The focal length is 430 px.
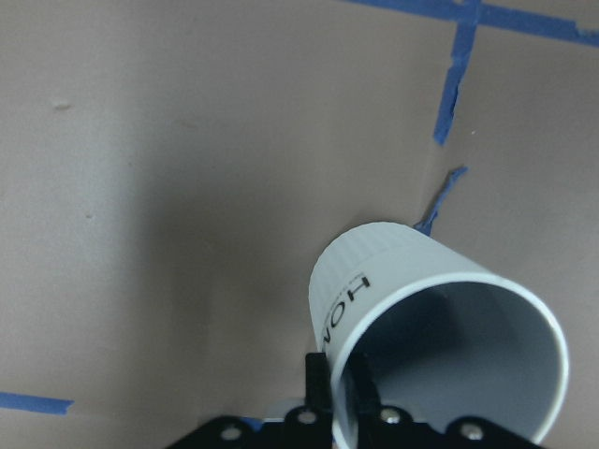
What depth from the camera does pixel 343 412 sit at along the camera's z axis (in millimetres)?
147

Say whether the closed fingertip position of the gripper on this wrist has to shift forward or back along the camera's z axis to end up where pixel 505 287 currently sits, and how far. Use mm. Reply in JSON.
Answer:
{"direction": "back", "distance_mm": 18}

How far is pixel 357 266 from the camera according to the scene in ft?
0.59

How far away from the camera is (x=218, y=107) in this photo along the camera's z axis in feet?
0.70

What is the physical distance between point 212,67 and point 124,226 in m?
0.09

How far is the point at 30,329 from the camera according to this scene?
0.23m

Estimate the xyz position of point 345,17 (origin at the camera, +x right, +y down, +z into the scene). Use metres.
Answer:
(0.020, -0.099, 0.208)

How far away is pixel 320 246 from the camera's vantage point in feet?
0.76

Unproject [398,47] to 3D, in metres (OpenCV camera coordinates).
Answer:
(0.046, -0.087, 0.212)

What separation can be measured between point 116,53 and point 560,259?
25.6 cm

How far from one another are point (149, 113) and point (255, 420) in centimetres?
18.0

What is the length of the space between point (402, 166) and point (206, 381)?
6.37 inches

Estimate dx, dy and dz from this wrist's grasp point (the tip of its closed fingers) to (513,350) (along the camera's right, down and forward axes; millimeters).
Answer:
(69, -9, 7)

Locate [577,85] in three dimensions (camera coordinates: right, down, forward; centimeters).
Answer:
(14.0, -7.1, 22.0)

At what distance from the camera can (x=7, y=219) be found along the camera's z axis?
0.728 feet

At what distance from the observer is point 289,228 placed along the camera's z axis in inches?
9.04

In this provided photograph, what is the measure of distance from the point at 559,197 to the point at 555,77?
63 mm

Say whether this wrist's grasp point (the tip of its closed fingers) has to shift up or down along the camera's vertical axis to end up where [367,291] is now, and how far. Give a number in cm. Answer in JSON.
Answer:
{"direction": "up", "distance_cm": 3.4}

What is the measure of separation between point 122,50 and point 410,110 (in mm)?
144

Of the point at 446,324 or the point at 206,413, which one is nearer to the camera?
the point at 446,324

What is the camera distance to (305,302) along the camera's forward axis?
0.24 m

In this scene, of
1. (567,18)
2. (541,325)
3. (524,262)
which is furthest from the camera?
(524,262)

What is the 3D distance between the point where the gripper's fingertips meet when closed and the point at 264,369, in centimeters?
9.6

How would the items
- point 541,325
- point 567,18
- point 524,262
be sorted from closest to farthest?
point 541,325, point 567,18, point 524,262

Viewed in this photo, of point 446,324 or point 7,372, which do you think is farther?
point 7,372

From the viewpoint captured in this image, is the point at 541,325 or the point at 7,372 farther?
the point at 7,372

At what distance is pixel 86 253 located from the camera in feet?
0.75
